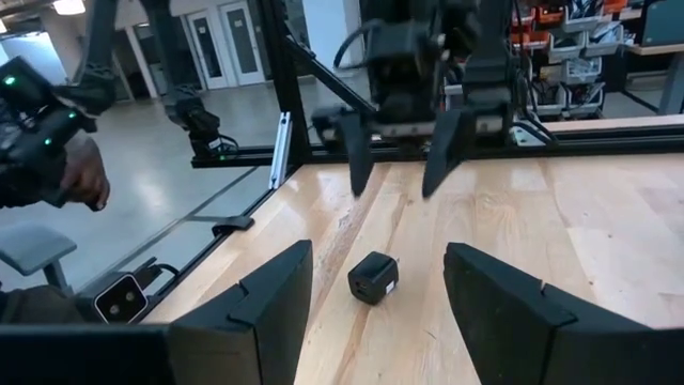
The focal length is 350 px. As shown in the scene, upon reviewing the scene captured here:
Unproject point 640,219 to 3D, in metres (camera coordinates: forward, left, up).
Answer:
(0.369, -0.321, -0.024)

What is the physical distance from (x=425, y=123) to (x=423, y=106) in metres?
0.015

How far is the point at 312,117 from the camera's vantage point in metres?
0.336

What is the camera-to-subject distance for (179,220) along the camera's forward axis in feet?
7.591

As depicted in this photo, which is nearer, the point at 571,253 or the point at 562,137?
the point at 571,253

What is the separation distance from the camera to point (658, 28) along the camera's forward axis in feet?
5.447

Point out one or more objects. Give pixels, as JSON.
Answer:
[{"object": "person", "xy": [86, 175]}]

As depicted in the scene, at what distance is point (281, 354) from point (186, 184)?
10.135 ft

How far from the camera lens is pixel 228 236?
19.04 inches

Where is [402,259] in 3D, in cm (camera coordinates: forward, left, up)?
(37.8, -6.6, -6.8)

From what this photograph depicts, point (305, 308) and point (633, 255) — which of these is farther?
point (633, 255)

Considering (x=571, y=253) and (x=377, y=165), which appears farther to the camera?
(x=377, y=165)

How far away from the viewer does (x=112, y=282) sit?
33.1 centimetres

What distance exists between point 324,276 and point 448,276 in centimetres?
28.3

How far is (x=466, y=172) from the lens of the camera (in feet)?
1.779

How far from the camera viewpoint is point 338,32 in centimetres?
454.1

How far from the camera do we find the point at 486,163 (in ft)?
1.846

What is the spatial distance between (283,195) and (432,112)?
33.1 centimetres
